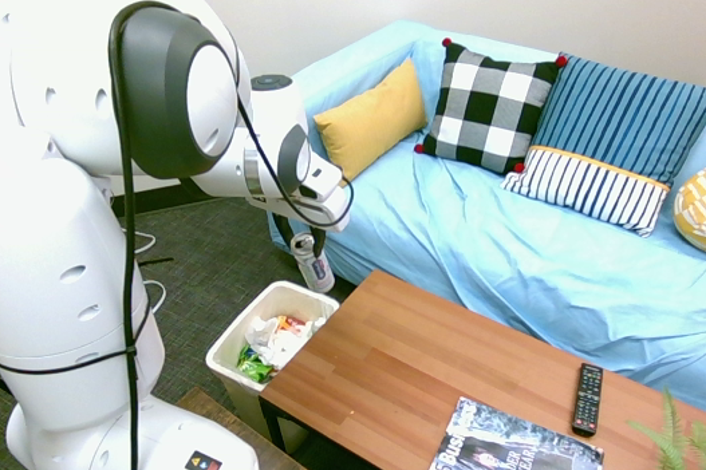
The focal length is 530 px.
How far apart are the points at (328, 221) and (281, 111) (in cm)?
21.2
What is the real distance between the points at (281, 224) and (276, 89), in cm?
29.3
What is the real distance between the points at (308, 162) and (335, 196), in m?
0.10
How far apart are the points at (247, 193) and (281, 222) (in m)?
0.23
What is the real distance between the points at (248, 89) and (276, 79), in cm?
25.9
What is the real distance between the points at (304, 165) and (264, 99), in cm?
10.2
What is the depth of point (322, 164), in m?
0.86
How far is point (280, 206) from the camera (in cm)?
92.8
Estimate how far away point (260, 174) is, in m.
0.72
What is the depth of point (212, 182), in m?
0.73
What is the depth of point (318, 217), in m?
0.90
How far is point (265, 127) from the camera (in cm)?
71.8
